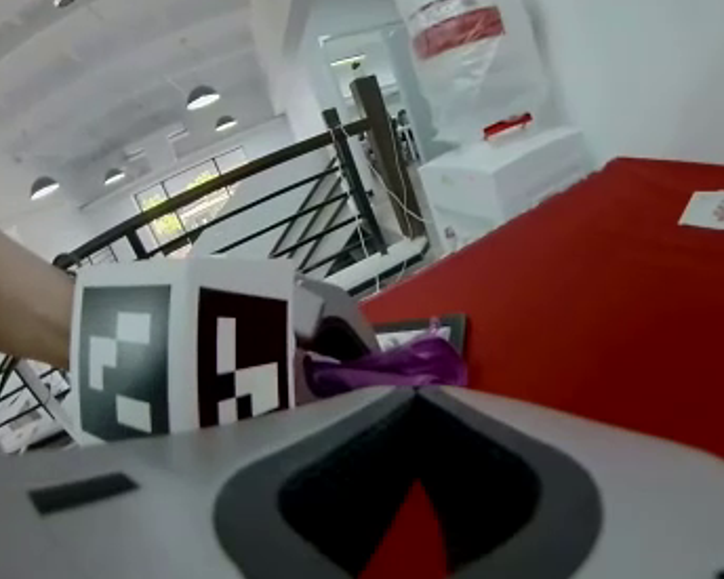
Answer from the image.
- Can you tell how far point (154, 344) is from the camera?
- 0.09m
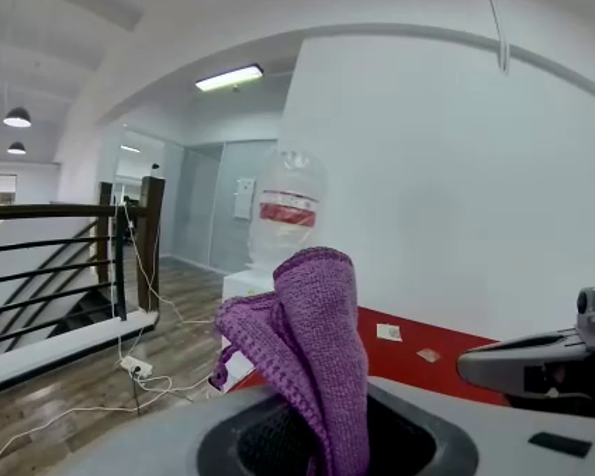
- Can you tell how far point (325, 171) is from the camera?
- 0.82m
